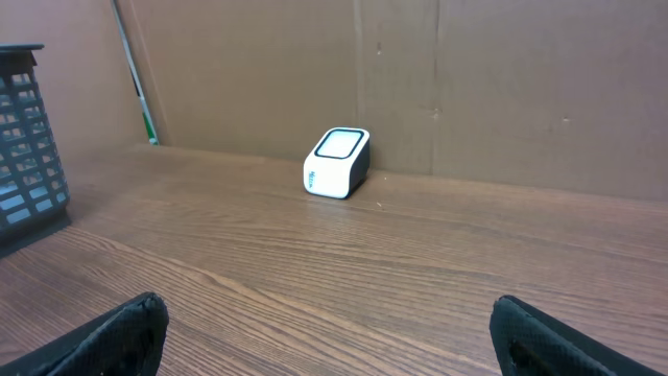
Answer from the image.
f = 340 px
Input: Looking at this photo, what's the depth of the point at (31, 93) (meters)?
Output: 0.482 m.
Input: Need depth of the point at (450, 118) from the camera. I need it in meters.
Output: 0.583 m.
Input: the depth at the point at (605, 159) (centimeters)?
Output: 50.0 cm.
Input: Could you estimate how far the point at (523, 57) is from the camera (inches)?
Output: 19.7 in.
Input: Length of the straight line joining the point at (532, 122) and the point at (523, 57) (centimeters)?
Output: 10.0 cm.
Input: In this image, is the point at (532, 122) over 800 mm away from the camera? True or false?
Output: False.
